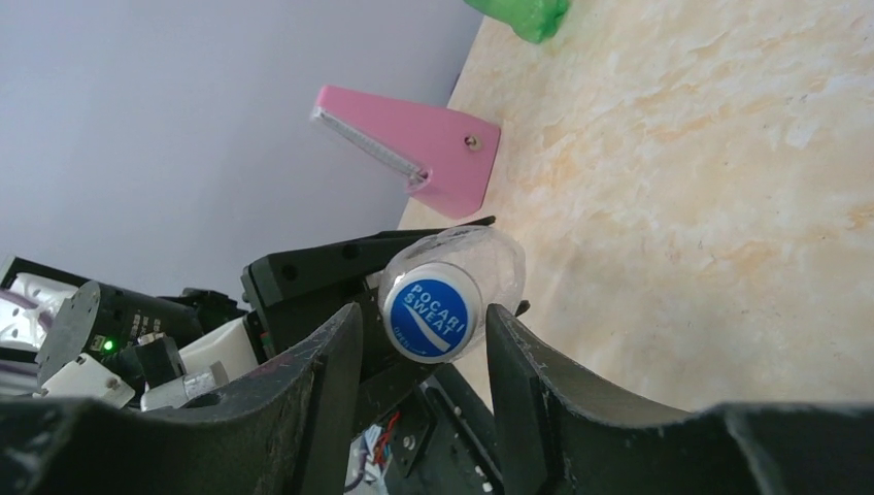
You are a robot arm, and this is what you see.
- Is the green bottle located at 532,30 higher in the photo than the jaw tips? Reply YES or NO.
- YES
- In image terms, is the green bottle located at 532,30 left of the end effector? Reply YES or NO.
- NO
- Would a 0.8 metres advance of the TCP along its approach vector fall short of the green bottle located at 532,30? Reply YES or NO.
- NO
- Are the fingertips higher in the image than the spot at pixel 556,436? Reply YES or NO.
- YES
